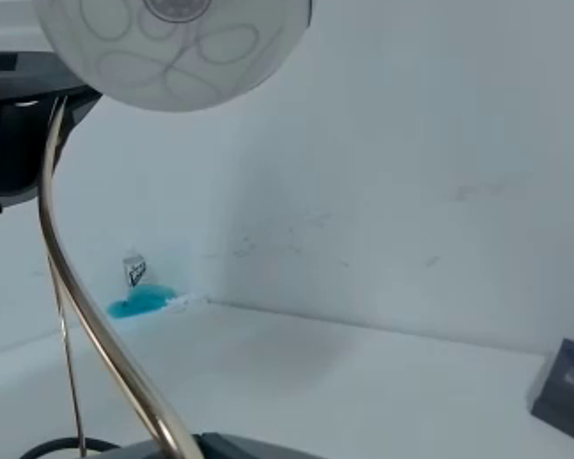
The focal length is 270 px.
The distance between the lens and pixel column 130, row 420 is 199 millimeters.
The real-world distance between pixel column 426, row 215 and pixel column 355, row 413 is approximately 268 millimeters.
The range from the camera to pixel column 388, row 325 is 411 millimeters.
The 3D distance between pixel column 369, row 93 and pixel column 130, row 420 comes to 521 millimeters.
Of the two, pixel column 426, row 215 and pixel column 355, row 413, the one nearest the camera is pixel column 355, row 413.
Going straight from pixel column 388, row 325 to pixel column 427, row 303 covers 69 millimeters.
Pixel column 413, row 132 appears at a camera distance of 370 millimeters.
